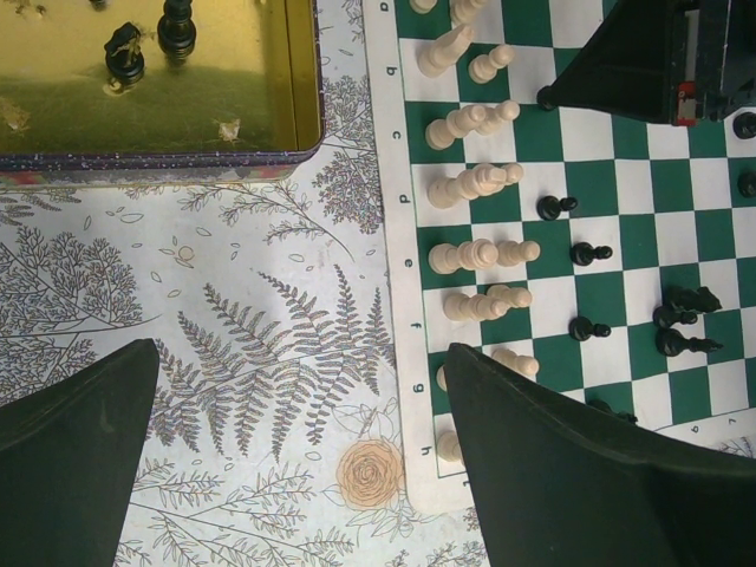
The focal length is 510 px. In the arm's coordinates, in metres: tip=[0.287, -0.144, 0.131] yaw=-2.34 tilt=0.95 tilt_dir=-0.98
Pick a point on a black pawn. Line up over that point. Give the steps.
Black pawn: at (553, 206)
Spot straight below the gripper: (238, 334)
Offset right in the image ~ 0.194 m
Offset up in the image ~ 0.079 m
Image right, in the arm's axes = (cos(yaw), sin(yaw)) = (cos(-2.34), sin(-2.34)) = (-0.696, -0.718)
Image up, in the arm's axes = (-sin(yaw), cos(yaw)) = (0.718, -0.696)
Move = offset right * image right + offset up * image up = 0.194 * (-0.696, -0.718) + 0.079 * (0.718, -0.696) = (-0.078, -0.194) m
New position = tip + move = (0.287, -0.144) + (-0.078, -0.194) = (0.209, -0.338) m
Length of the move = sqrt((-0.078)**2 + (-0.194)**2) = 0.209 m
Lined up before the move (within 0.02 m)? 0.209 >= 0.02, so no
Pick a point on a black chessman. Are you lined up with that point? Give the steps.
Black chessman: at (585, 253)
Spot straight below the gripper: (238, 334)
Offset right in the image ~ 0.218 m
Offset up in the image ~ 0.051 m
Image right, in the arm's axes = (cos(yaw), sin(yaw)) = (cos(-2.34), sin(-2.34)) = (-0.696, -0.718)
Image up, in the arm's axes = (-sin(yaw), cos(yaw)) = (0.718, -0.696)
Move = offset right * image right + offset up * image up = 0.218 * (-0.696, -0.718) + 0.051 * (0.718, -0.696) = (-0.115, -0.192) m
New position = tip + move = (0.287, -0.144) + (-0.115, -0.192) = (0.172, -0.336) m
Length of the move = sqrt((-0.115)**2 + (-0.192)**2) = 0.224 m
Lined up (within 0.02 m)? 0.224 >= 0.02, so no
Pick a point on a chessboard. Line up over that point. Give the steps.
Chessboard: at (647, 174)
Spot straight below the gripper: (238, 334)
Offset right in the image ~ 0.278 m
Offset up in the image ~ 0.108 m
Image right, in the arm's axes = (cos(yaw), sin(yaw)) = (cos(-2.34), sin(-2.34)) = (-0.696, -0.718)
Image up, in the arm's axes = (-sin(yaw), cos(yaw)) = (0.718, -0.696)
Move = offset right * image right + offset up * image up = 0.278 * (-0.696, -0.718) + 0.108 * (0.718, -0.696) = (-0.116, -0.275) m
New position = tip + move = (0.287, -0.144) + (-0.116, -0.275) = (0.171, -0.419) m
Length of the move = sqrt((-0.116)**2 + (-0.275)**2) = 0.298 m
Lined up before the move (within 0.02 m)? 0.298 >= 0.02, so no
